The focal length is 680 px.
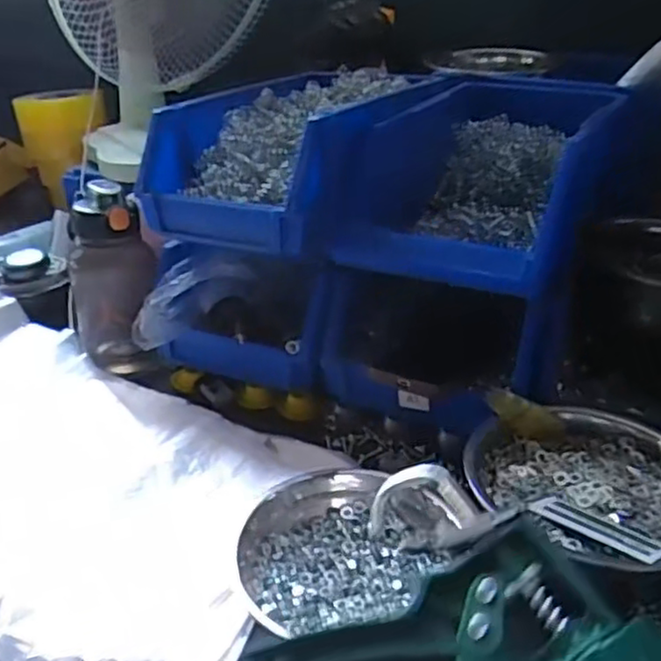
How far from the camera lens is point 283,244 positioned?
2.048 feet

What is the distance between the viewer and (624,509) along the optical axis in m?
0.501

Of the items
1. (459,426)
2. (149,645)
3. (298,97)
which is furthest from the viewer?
(298,97)

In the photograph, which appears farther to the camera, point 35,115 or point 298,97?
point 35,115

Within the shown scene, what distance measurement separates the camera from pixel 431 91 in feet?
2.585

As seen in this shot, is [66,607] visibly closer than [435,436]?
Yes

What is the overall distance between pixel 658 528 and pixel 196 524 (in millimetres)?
358

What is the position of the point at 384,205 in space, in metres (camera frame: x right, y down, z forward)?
(0.056, -0.129, 0.704)

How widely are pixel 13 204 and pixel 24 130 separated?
0.173 metres

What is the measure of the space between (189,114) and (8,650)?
1.706ft

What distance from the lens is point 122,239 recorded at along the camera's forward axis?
0.733 metres

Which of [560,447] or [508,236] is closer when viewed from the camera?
[560,447]

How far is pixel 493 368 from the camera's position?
0.682m

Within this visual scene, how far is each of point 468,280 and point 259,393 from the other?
0.265 metres

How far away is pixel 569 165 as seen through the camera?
1.982 ft

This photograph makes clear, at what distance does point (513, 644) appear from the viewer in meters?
0.314

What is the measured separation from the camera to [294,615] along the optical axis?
1.517ft

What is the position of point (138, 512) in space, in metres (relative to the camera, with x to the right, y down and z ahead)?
(-0.164, 0.155, 0.582)

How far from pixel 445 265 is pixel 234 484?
0.904ft

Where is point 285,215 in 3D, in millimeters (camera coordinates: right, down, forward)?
(-41, -104, 612)

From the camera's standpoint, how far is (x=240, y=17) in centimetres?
108.4

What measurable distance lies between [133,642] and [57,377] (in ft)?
1.250

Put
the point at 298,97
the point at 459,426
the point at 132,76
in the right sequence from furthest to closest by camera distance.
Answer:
the point at 132,76 → the point at 298,97 → the point at 459,426
